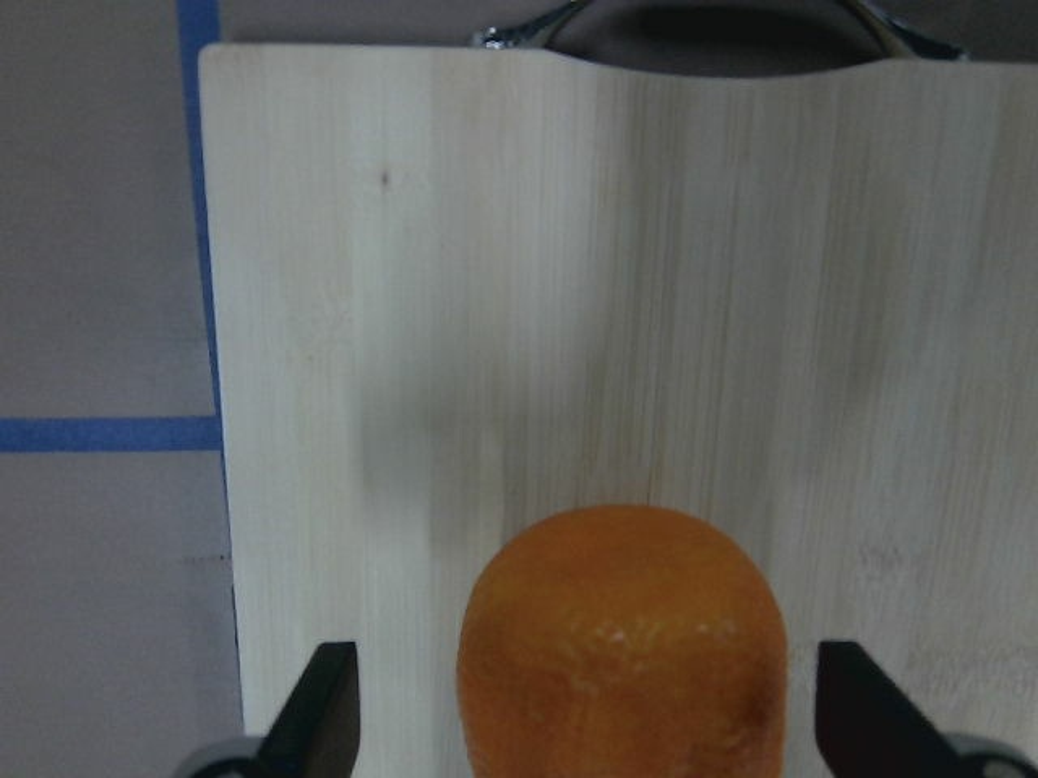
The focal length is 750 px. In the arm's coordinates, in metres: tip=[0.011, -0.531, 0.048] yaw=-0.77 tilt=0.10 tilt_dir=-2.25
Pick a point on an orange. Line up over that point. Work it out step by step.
Orange: at (621, 652)
Spot straight below the gripper: (581, 661)
Gap right in the image ≈ 0.006 m
Gap up in the image ≈ 0.013 m
Image right, in the arm's axes = (cos(yaw), sin(yaw)) = (cos(-0.77), sin(-0.77)) = (0.718, -0.696)
Image up, in the arm's axes = (-sin(yaw), cos(yaw)) = (0.696, 0.718)
Move = gap right × image right + gap up × image up = 0.006 × (0.718, -0.696) + 0.013 × (0.696, 0.718) = (0.013, 0.005) m
Goal = tip + move = (0.011, -0.531) + (0.013, 0.005) = (0.024, -0.526) m
Distance to move = √(0.013² + 0.005²) = 0.014 m
Lined up before moving (within 0.02 m)? 0.014 < 0.02, so yes
